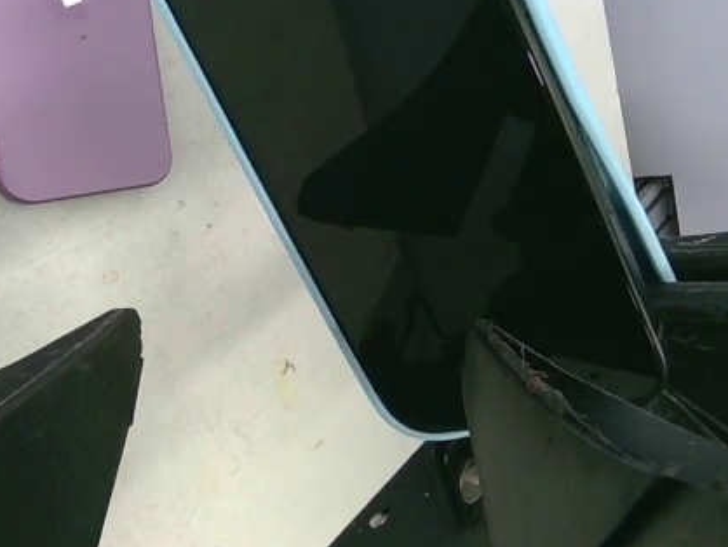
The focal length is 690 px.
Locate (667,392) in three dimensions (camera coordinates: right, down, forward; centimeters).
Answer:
(6.2, 2.4, 14.3)

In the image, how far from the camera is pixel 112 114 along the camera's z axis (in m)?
0.26

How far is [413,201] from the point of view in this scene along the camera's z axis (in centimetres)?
15.0

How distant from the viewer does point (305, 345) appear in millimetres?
352

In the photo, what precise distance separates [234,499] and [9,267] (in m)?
0.15

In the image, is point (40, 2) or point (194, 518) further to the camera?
point (194, 518)

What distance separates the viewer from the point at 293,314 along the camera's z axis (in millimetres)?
344

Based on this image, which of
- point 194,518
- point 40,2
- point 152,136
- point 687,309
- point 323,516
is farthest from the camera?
point 323,516

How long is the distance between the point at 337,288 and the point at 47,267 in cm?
14.2

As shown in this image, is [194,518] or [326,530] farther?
[326,530]

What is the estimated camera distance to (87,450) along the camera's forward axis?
0.385ft

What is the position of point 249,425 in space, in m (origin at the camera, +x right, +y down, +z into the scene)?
(-0.055, 0.073, 0.330)

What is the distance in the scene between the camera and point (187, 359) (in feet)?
0.99

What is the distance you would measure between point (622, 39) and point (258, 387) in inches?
19.28

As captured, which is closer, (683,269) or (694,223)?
(683,269)

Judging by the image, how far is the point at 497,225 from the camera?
0.474 feet

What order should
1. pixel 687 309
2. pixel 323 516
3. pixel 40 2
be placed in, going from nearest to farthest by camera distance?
pixel 687 309 < pixel 40 2 < pixel 323 516

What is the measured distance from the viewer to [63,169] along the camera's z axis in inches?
9.75

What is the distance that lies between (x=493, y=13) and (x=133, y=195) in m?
0.19

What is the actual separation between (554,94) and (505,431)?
0.06m

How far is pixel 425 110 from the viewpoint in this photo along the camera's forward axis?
0.14 meters

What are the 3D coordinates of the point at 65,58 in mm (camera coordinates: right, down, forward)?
(-111, -80, 244)

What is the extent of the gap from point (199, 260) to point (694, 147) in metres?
0.52
